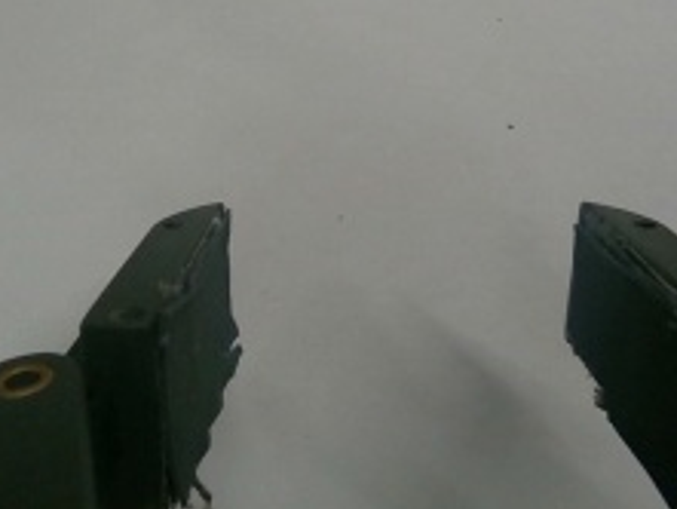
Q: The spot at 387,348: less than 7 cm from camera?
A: No.
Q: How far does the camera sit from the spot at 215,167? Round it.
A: About 14 cm.
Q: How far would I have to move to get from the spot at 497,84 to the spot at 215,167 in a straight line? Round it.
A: About 7 cm.
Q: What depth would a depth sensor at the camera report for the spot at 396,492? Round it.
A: About 11 cm.
